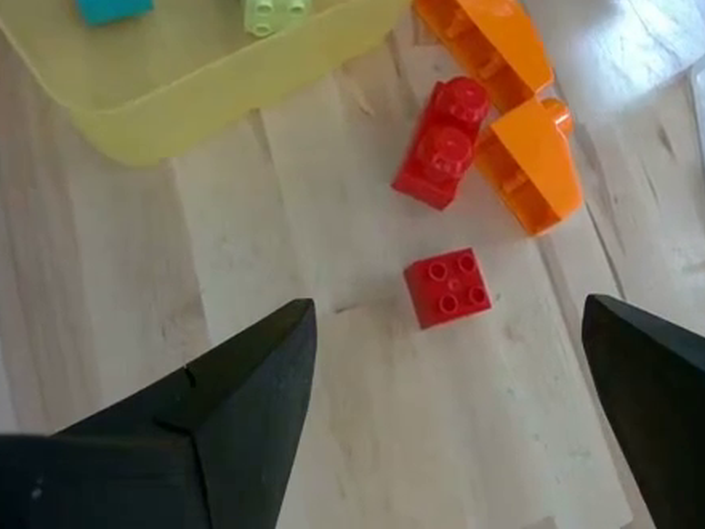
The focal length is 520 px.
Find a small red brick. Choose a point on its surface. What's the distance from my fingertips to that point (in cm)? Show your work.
Where the fingertips would meet: pixel (463, 326), depth ~ 10.9 cm
Small red brick: pixel (447, 287), depth ~ 24.9 cm
Ahead = object depth - fingertip depth = 24.9 - 10.9 = 14.0 cm
Right of the fingertips ~ 0.6 cm
Down from the fingertips ~ 0.6 cm
Total distance = sqrt(ahead**2 + right**2 + down**2) = sqrt(14.0**2 + 0.6**2 + 0.6**2) = 14.0 cm
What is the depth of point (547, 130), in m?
0.282
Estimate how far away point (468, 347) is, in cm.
26.4
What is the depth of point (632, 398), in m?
0.089
